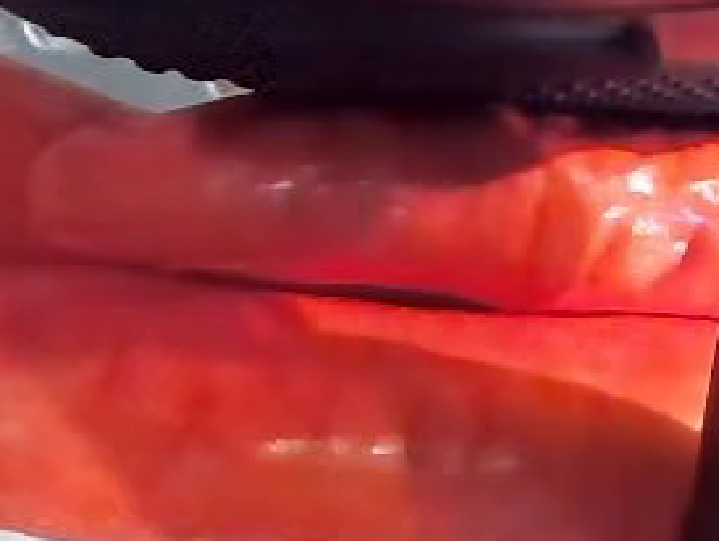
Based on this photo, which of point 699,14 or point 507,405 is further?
point 507,405

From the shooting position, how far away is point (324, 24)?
0.069 metres

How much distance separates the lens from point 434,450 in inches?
3.60

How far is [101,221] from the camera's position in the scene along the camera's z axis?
10.4 centimetres

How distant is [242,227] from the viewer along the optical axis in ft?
0.318

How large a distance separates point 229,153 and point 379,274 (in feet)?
0.072

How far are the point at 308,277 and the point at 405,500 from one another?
0.029 m

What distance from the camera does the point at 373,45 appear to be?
72 mm

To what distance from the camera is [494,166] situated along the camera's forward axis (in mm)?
90

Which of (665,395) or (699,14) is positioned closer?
(699,14)

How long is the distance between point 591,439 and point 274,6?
0.056 meters

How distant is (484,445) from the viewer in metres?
0.090

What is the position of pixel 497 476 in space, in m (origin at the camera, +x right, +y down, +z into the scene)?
(0.016, 0.024, 0.089)

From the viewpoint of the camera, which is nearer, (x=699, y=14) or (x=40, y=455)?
(x=699, y=14)

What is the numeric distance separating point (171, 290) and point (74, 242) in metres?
0.013

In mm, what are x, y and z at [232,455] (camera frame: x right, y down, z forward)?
(-14, 21, 97)

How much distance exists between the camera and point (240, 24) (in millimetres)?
71

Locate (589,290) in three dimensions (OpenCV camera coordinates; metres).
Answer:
(0.027, 0.002, 0.091)

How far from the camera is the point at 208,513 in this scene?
99 mm

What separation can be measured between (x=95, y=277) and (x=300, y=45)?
4.7cm
